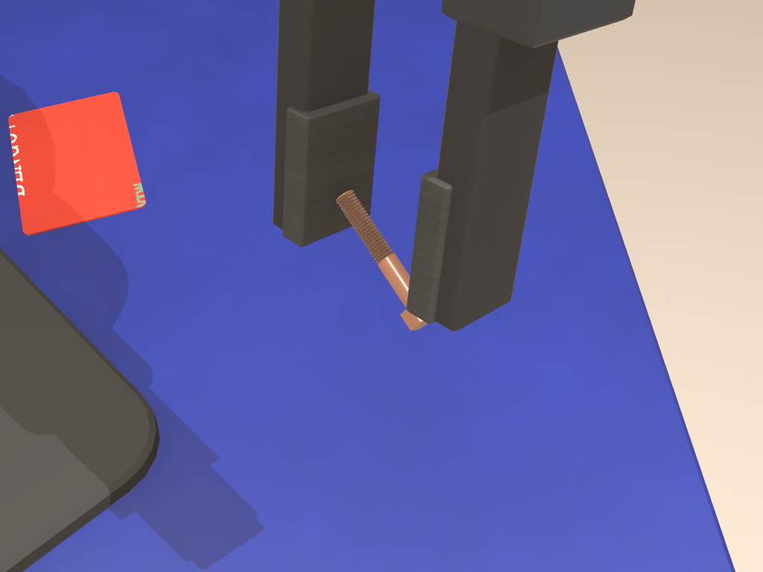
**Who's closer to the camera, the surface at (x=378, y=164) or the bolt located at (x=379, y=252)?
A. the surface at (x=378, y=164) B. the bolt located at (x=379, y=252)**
B. the bolt located at (x=379, y=252)

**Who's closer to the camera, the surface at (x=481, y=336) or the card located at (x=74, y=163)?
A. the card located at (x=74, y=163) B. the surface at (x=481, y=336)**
B. the surface at (x=481, y=336)

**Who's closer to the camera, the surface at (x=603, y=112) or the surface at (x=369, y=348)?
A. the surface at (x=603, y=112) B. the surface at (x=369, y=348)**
B. the surface at (x=369, y=348)

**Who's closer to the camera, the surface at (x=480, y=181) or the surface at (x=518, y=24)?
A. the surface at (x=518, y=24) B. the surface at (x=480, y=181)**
A. the surface at (x=518, y=24)

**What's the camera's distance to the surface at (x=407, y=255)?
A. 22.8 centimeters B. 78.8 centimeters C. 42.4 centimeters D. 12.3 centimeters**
C. 42.4 centimeters

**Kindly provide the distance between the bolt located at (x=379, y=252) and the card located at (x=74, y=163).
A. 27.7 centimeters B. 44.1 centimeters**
A. 27.7 centimeters

